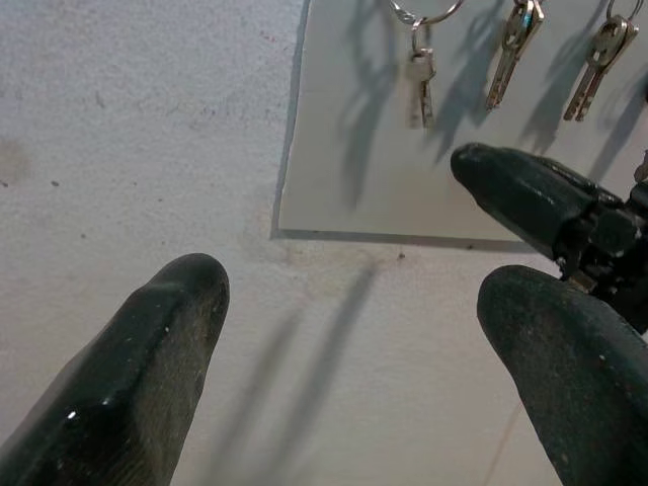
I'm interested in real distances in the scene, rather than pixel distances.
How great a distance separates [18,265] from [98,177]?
0.077 m

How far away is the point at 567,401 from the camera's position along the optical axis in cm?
7.1

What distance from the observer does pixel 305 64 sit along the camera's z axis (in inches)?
8.65

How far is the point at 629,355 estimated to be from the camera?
0.202 feet

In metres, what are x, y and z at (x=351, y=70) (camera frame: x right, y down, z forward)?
(0.013, -0.097, 0.225)

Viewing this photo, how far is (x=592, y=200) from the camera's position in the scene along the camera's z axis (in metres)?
0.148

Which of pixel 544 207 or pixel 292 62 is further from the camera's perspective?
pixel 292 62

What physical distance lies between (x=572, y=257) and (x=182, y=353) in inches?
5.55

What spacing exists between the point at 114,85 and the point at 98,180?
0.054 m

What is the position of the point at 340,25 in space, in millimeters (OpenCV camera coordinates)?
(7, -116, 214)

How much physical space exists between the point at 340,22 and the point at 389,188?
102 mm

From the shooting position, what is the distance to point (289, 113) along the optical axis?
232mm

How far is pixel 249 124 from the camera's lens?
23.1 cm

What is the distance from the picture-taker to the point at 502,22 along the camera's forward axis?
8.84 inches

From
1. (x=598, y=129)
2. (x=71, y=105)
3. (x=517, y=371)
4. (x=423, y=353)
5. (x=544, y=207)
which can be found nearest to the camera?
(x=517, y=371)

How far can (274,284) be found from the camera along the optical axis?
0.287 m

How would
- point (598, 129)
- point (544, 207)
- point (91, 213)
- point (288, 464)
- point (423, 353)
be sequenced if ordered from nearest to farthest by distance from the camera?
point (544, 207) → point (91, 213) → point (598, 129) → point (423, 353) → point (288, 464)

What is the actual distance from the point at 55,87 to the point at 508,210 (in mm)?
225

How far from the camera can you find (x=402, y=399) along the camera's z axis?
37.8 centimetres

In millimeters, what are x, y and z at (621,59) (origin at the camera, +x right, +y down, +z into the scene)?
(181, -115, 250)

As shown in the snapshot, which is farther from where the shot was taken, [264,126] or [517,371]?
[264,126]

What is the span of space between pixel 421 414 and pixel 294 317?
0.183m

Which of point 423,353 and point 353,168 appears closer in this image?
point 353,168
